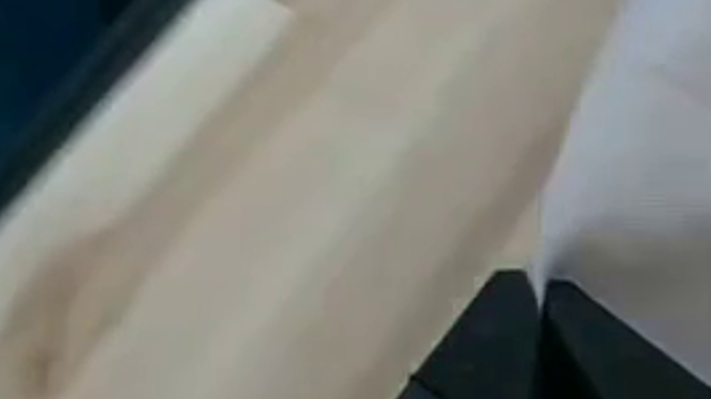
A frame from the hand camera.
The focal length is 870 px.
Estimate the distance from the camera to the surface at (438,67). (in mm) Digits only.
265

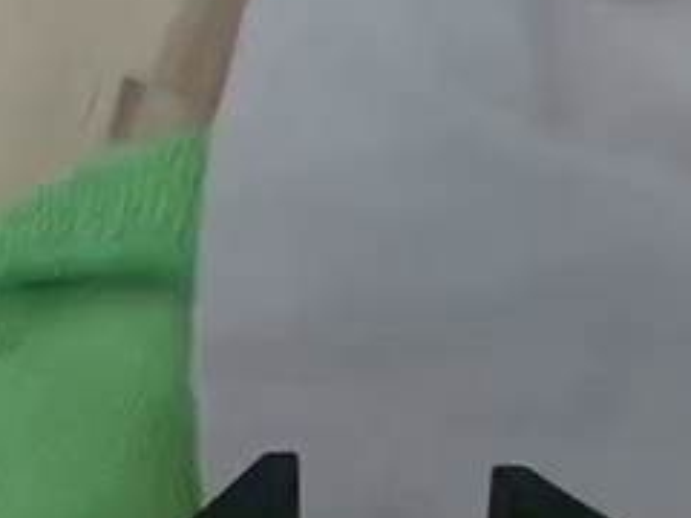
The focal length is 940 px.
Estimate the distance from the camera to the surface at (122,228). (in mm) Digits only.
143

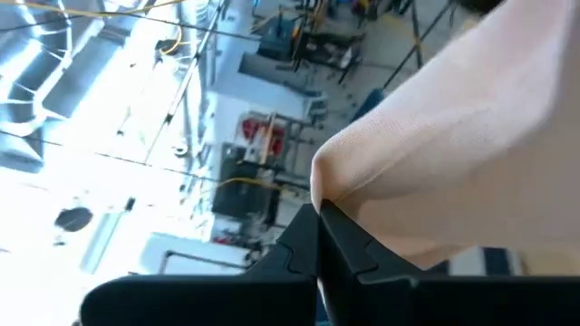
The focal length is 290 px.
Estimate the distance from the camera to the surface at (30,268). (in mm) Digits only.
2856

